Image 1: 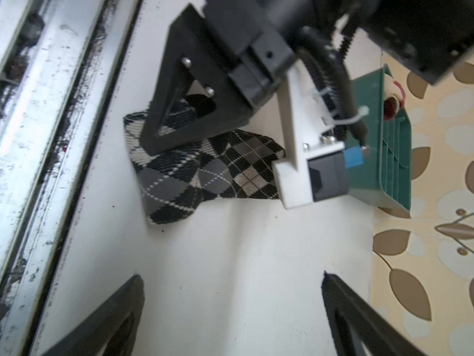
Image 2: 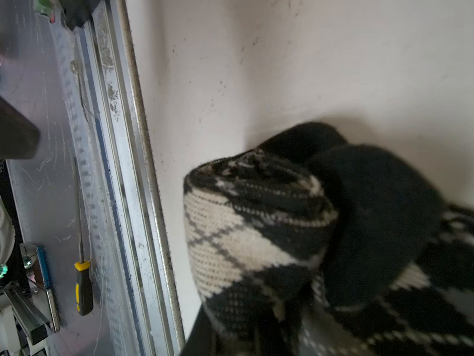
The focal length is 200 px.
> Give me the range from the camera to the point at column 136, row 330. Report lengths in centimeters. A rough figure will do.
20
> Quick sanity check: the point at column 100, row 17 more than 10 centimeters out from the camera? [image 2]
Yes
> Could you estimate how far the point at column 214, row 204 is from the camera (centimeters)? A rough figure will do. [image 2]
6
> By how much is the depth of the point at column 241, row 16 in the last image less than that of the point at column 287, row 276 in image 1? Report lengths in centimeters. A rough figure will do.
21
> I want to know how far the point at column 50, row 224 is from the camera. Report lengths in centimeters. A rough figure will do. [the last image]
31
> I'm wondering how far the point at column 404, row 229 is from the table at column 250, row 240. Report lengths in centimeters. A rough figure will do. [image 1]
57
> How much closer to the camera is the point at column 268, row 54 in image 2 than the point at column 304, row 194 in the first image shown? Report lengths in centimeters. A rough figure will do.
5
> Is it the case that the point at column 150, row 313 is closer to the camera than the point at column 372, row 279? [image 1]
Yes
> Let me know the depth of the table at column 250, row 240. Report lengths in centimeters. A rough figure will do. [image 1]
25
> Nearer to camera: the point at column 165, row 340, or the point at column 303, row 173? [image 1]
point at column 303, row 173
